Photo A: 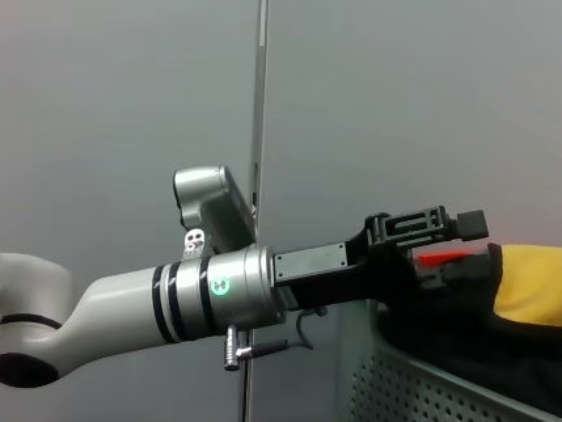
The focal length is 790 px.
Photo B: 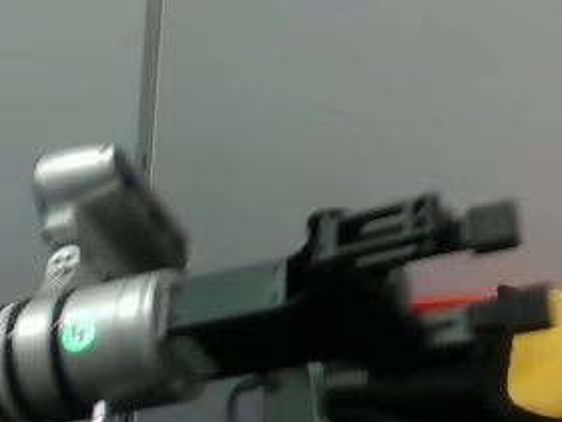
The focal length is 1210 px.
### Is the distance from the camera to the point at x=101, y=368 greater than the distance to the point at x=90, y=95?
No

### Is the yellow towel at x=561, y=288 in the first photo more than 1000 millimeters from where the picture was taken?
No

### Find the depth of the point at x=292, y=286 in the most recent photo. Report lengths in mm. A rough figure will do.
445

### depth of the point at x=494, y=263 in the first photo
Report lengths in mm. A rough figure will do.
550

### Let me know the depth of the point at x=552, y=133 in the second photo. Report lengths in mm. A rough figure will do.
814

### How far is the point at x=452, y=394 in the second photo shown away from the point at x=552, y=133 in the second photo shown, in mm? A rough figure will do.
301

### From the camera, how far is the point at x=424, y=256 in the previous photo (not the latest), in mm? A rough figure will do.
778

